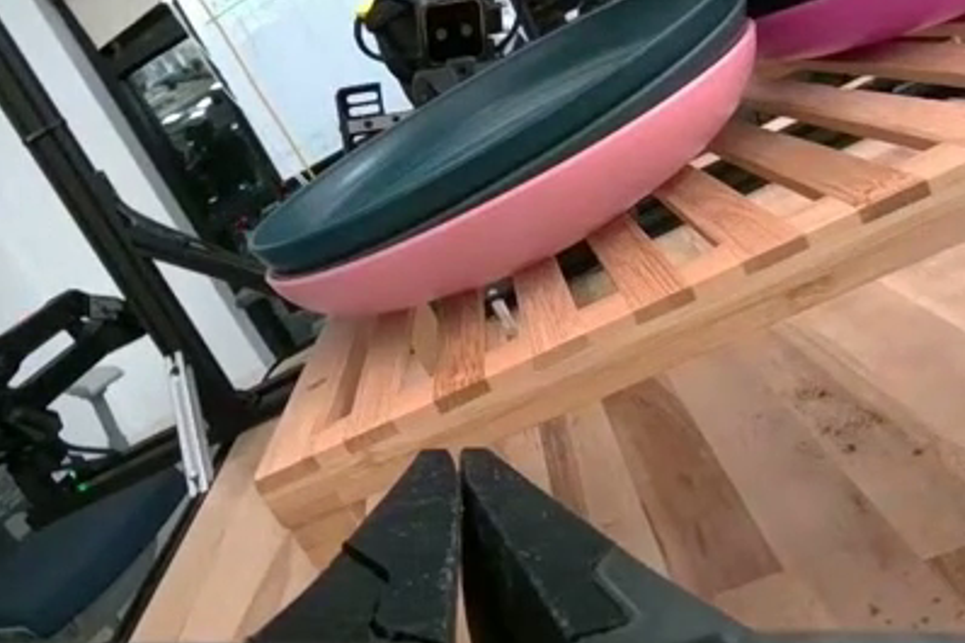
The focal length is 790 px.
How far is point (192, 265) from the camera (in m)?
0.80
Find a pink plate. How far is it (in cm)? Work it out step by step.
Position in the image: (554, 209)
Opposite edges: (322, 312), (738, 97)
Size in pixels = sqrt((738 - 322)^2 + (312 - 97)^2) = 468 px
Actual size ≈ 14.8 cm
Depth = focal length * actual size / size in pixels = 790 * 14.8 / 468 = 25.0 cm
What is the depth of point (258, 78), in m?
3.56
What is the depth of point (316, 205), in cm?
34.6
